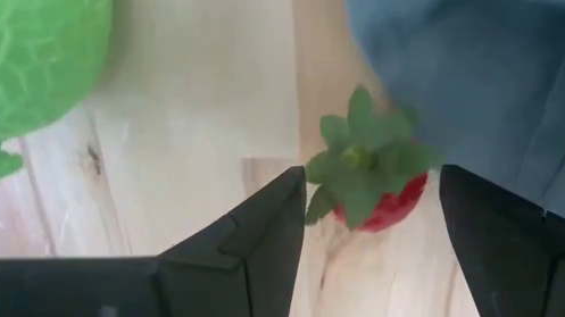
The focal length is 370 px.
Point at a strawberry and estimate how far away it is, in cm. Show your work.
Location: (370, 185)
Endpoints: (351, 228), (387, 113)
Size in pixels = sqrt((387 - 351)^2 + (228 - 113)^2) = 121 px
Actual size ≈ 3.5 cm
Depth = focal length * actual size / size in pixels = 370 * 3.5 / 121 = 10.7 cm
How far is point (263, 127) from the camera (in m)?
0.124
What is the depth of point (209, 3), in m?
0.114
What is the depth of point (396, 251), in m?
0.135
